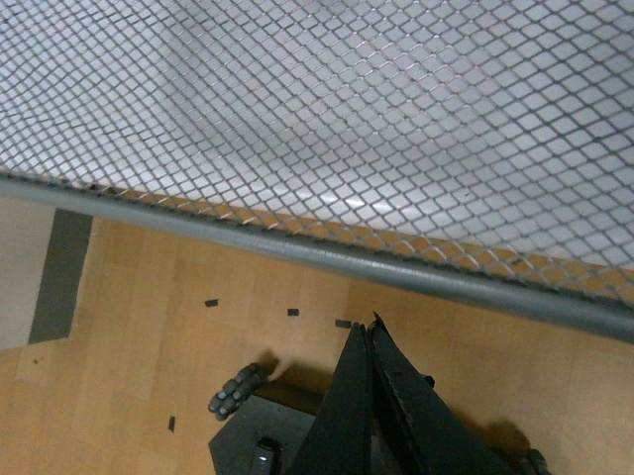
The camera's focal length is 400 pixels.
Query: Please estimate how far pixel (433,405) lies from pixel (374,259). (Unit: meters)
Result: 0.038
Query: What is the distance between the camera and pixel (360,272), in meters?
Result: 0.098
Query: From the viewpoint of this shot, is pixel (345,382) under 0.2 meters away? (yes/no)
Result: yes
